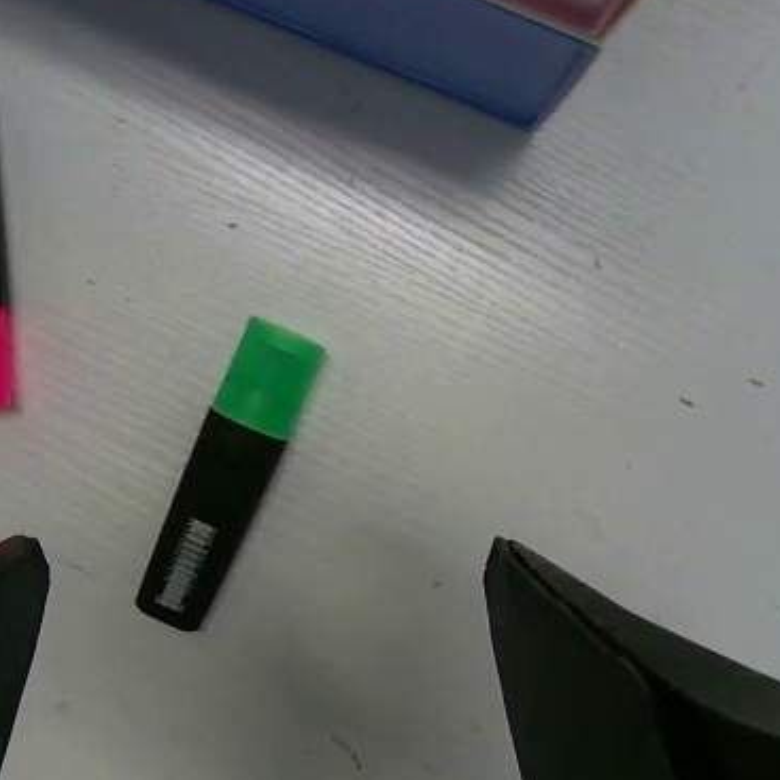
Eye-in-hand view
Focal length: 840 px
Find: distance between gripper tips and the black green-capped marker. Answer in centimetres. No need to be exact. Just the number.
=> 12
